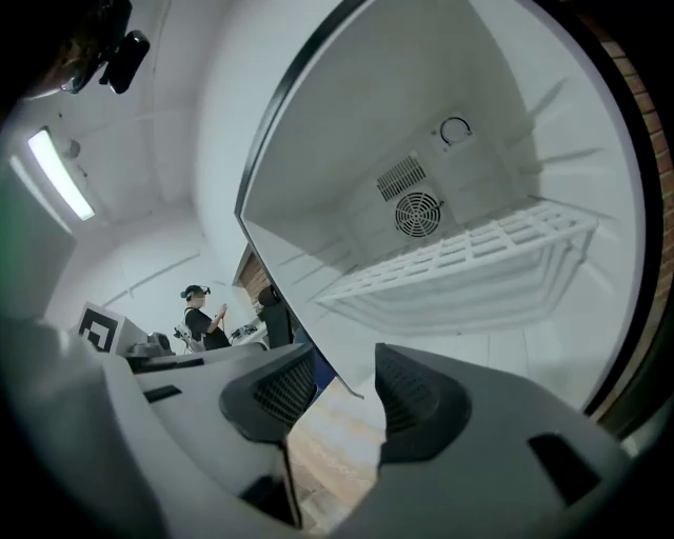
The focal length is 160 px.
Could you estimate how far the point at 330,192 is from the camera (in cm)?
30.5

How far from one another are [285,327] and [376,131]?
3.745ft

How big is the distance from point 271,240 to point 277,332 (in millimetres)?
1096

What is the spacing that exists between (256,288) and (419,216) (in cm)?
184.0

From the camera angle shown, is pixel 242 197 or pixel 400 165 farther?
pixel 400 165

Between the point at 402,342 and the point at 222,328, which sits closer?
the point at 402,342

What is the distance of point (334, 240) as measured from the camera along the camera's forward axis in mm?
344

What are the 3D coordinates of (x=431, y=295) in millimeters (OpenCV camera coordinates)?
(187, 63, 309)

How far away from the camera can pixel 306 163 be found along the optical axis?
0.190m

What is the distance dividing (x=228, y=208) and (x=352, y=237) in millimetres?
1065

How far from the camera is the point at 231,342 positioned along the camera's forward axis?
4.759 feet

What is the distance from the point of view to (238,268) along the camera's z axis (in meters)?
1.432

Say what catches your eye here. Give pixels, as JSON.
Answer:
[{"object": "shelf", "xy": [463, 259]}]

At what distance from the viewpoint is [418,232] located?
0.270m

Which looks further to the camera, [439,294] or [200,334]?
[200,334]

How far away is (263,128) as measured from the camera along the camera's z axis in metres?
0.113

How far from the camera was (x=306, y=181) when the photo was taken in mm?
230

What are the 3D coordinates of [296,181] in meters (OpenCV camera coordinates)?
(-0.067, -0.123, 0.215)
